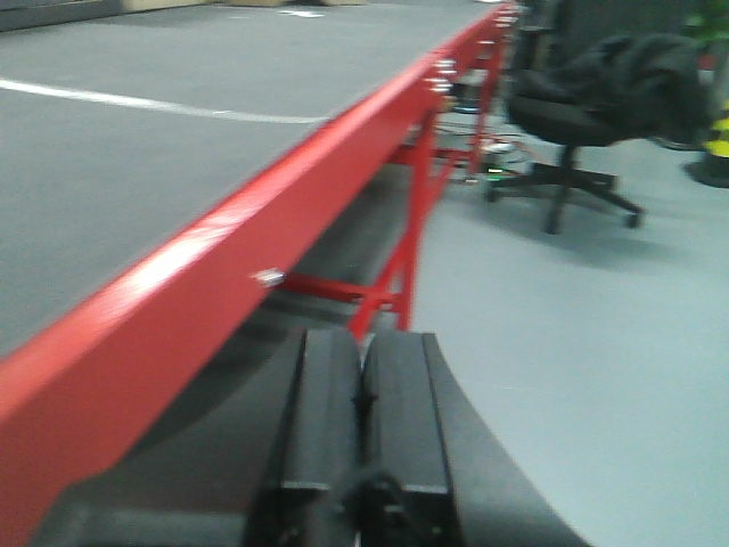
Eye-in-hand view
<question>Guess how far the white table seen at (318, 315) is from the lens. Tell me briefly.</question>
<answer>I can't tell, because I don't see any white table.</answer>
